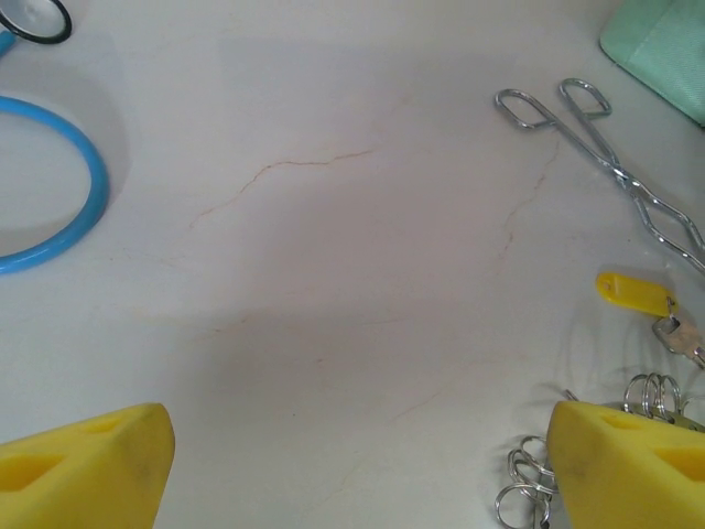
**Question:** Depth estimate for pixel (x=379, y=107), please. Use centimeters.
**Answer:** It's roughly 31.9cm from the lens.

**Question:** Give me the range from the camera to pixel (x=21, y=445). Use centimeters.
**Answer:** The camera is 7.4cm from pixel (x=21, y=445).

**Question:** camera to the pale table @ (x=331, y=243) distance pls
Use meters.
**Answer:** About 0.249m.

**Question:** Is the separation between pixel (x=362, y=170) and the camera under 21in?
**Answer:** Yes

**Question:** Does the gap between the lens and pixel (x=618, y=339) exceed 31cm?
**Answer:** No

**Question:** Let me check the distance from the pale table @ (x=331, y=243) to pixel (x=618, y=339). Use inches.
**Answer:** They're about 6.8in apart.

